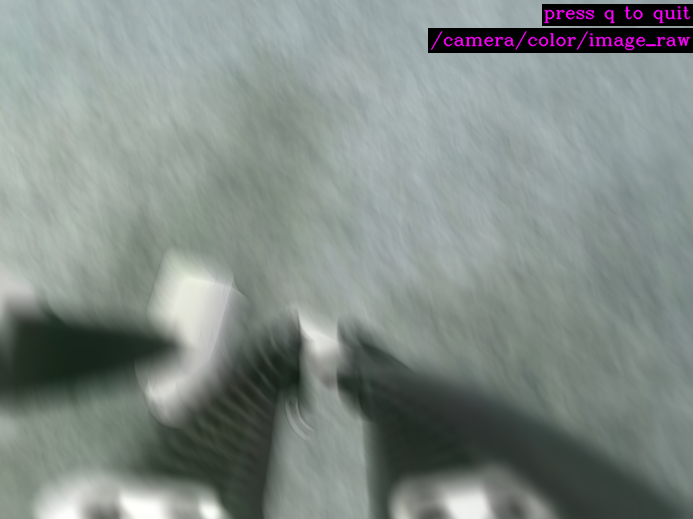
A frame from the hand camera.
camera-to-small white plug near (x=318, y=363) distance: 123 millimeters
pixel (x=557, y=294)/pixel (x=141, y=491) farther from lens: pixel (x=557, y=294)
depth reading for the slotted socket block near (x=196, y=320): 190 millimeters
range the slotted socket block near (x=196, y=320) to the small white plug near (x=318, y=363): 83 millimeters
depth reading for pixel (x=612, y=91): 237 millimeters
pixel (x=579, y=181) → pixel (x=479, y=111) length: 57 millimeters
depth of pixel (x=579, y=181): 225 millimeters
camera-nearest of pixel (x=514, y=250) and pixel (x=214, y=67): pixel (x=514, y=250)
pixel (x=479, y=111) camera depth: 239 millimeters
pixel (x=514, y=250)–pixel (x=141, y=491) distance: 181 millimeters
